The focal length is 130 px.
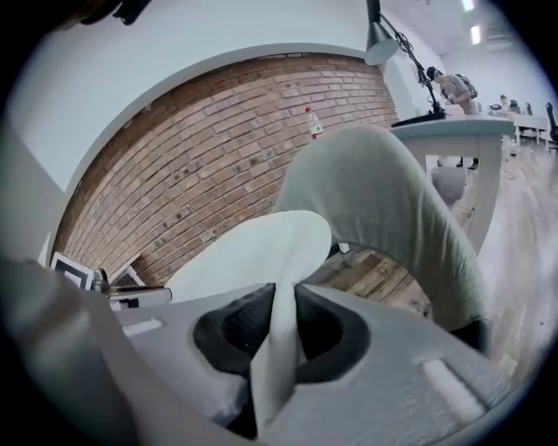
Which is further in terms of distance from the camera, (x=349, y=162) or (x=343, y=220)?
(x=343, y=220)

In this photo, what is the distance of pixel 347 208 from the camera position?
0.28 meters

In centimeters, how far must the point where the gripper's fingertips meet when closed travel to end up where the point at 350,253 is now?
97.4

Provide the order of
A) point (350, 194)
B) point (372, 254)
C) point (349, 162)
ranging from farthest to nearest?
point (372, 254)
point (350, 194)
point (349, 162)

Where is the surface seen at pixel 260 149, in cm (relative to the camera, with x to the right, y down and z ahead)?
(-11.7, -37.1, 64.8)

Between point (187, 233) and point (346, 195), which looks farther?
point (187, 233)

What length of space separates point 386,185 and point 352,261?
2.648ft

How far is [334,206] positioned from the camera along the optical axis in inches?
11.79

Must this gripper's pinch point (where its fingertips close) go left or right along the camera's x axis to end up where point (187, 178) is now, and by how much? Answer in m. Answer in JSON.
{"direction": "left", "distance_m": 0.486}

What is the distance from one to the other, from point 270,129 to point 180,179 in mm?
552

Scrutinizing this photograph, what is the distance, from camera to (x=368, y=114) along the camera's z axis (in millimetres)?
763

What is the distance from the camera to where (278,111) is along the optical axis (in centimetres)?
61.5

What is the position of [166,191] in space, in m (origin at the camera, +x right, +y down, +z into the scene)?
(-0.618, -0.148, 0.559)

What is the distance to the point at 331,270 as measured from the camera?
0.86m

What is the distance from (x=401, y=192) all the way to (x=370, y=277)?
738 millimetres

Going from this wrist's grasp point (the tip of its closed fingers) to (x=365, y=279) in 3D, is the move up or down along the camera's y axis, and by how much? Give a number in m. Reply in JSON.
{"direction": "down", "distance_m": 0.315}

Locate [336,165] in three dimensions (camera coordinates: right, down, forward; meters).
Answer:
(0.115, -0.115, 0.258)

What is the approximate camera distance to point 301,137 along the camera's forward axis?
687 mm

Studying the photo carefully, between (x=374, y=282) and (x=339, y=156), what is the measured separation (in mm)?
766

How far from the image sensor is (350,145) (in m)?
0.22

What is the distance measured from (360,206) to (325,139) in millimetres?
165

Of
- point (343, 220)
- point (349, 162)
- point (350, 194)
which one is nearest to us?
point (349, 162)

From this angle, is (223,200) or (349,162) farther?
(223,200)

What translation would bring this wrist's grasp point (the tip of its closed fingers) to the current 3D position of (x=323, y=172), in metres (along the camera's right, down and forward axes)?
(0.103, -0.159, 0.179)

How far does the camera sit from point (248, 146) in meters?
0.63

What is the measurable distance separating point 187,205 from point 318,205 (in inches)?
26.12

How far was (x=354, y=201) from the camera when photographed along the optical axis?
0.26 metres
